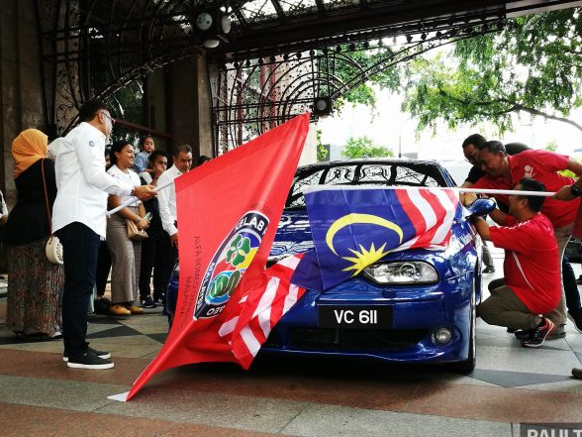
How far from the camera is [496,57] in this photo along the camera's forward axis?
2253 cm

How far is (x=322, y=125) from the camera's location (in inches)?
1666

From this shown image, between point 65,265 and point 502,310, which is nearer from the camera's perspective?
point 65,265

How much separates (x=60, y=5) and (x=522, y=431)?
11.2 metres

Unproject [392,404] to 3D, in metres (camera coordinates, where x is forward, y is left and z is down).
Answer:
(3.44, -0.55, 1.01)

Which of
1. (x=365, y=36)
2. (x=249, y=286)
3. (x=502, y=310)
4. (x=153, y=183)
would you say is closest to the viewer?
(x=249, y=286)

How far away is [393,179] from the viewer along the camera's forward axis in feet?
17.3

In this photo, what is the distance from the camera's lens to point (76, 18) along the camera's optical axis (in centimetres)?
1210

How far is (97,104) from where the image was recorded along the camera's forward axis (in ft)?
14.5

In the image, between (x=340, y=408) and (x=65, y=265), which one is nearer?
(x=340, y=408)

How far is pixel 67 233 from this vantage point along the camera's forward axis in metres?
4.12

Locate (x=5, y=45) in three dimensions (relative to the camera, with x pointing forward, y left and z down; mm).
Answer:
(10099, 4799, -2916)

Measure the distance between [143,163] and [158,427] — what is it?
7559 mm

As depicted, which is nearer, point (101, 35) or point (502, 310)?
point (502, 310)

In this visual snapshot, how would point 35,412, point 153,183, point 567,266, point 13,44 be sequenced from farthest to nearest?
point 13,44 > point 153,183 > point 567,266 > point 35,412

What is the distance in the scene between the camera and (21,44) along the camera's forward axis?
10.4 m

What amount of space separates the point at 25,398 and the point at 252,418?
1366 mm

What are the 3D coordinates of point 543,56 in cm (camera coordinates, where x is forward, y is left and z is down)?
(1967, -769, -493)

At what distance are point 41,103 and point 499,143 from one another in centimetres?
833

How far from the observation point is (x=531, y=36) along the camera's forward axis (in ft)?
62.4

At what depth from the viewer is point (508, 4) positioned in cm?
1324

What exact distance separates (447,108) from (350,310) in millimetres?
22794

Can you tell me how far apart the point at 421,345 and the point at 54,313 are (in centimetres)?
337
